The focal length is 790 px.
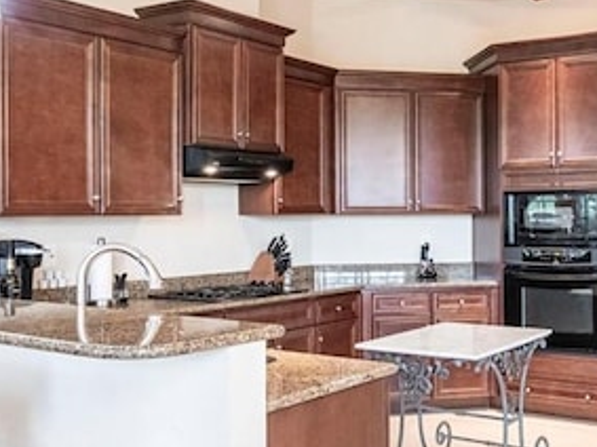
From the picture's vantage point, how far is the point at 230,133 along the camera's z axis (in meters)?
4.72

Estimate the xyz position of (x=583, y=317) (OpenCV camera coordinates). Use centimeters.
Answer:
(186, 62, 500)

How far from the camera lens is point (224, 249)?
17.2 feet

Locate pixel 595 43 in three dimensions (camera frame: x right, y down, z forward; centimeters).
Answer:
(190, -116, 487)

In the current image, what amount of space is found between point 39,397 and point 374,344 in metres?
1.78

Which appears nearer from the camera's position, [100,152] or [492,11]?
[100,152]

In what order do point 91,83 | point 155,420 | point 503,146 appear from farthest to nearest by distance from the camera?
1. point 503,146
2. point 91,83
3. point 155,420

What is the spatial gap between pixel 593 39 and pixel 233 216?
2.60 metres

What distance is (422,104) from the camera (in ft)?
18.4

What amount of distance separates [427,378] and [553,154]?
6.96 ft

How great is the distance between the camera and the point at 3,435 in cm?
243

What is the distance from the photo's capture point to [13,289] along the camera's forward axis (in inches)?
154

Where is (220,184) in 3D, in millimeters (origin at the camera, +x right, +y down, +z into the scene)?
(-481, -250, 5201)

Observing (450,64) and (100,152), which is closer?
(100,152)

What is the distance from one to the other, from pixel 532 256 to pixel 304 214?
5.18ft

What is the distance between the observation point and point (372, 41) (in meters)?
6.10

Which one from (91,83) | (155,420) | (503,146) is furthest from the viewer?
(503,146)

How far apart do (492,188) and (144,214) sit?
2.50 m

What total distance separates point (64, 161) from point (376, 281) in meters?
2.61

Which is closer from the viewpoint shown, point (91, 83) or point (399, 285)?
point (91, 83)

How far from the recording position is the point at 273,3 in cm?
575

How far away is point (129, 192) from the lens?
4283mm

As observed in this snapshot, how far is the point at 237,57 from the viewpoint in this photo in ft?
15.5
